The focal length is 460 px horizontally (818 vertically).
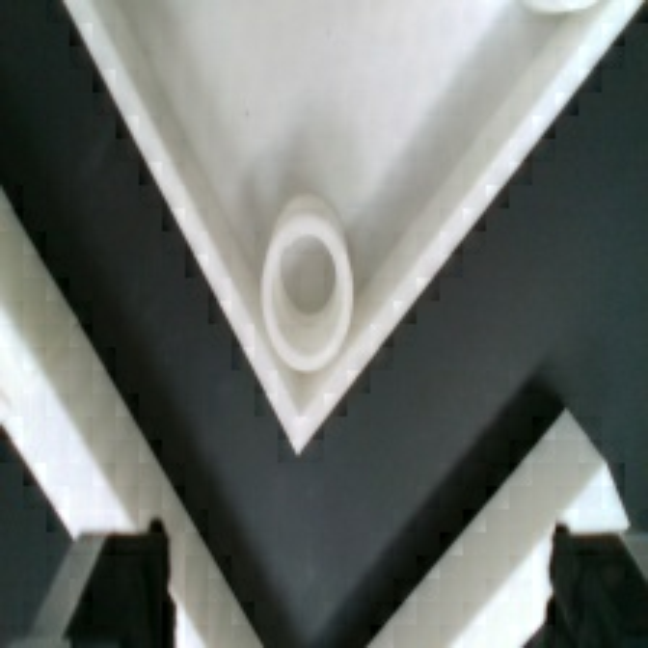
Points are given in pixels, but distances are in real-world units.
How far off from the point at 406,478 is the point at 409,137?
0.086 meters

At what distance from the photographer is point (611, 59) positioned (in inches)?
7.12

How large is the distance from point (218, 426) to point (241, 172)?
63 millimetres

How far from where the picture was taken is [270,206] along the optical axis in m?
0.183

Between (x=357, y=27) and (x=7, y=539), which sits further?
(x=7, y=539)

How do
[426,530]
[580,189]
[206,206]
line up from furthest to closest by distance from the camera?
[426,530], [580,189], [206,206]

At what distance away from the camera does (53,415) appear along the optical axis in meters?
0.164

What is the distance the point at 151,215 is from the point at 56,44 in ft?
0.155

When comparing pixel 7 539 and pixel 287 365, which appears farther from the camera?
pixel 7 539

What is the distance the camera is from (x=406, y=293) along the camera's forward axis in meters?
0.164

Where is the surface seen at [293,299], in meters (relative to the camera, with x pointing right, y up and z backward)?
(-0.014, 0.005, -0.188)

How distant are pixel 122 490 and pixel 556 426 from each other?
0.179 m

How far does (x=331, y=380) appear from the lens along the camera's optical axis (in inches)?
6.65

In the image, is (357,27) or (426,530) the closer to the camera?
(357,27)

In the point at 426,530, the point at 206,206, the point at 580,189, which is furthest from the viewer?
the point at 426,530

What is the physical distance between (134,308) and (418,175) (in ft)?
0.390

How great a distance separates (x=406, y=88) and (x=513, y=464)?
0.350 feet

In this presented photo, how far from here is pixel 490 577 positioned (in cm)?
19.0

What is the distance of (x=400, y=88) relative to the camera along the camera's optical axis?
178 mm

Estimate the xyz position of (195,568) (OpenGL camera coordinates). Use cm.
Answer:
(-5.4, -5.7, -18.7)

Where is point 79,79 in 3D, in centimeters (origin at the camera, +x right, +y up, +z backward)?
(-9.3, 5.0, -17.1)

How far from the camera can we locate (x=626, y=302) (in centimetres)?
19.8

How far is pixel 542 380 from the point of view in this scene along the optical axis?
0.661 ft
